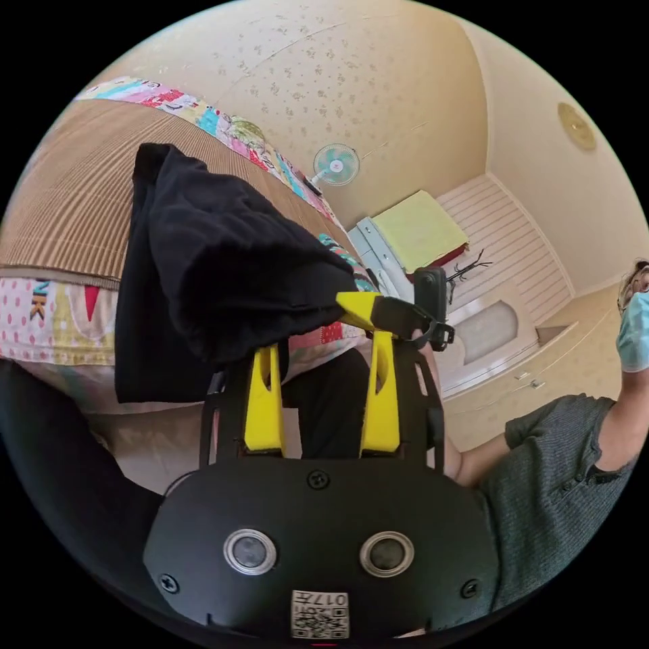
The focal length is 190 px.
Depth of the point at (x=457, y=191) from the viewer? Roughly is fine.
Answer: 2.1 metres.
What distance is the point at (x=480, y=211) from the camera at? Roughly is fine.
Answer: 1.9 metres.
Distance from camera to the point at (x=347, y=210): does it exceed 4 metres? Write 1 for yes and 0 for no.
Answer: 0
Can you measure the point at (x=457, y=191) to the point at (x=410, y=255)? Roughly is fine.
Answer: 1.6 metres.
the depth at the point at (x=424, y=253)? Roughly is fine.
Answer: 2.0 metres.
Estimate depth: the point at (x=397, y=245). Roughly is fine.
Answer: 2.2 metres.
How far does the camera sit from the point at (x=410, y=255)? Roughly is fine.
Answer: 2.1 metres.
